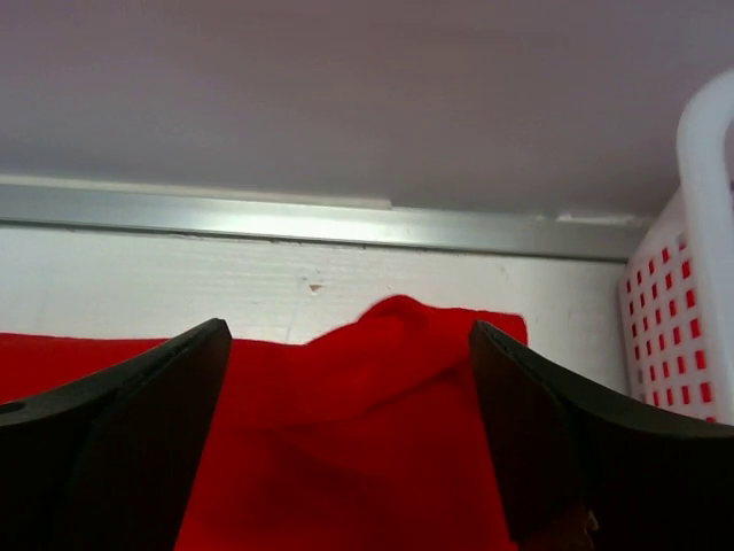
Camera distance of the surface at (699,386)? Close to 15.0cm.
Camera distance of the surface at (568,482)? Close to 7.9cm.
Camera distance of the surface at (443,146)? Close to 20.4cm.
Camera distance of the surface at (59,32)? Close to 15.1cm.
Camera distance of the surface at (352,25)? Close to 14.5cm.
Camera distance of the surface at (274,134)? Close to 20.0cm.
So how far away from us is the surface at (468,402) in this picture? It's about 20.8cm away.
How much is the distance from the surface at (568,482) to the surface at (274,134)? Around 17.6cm, point to point.
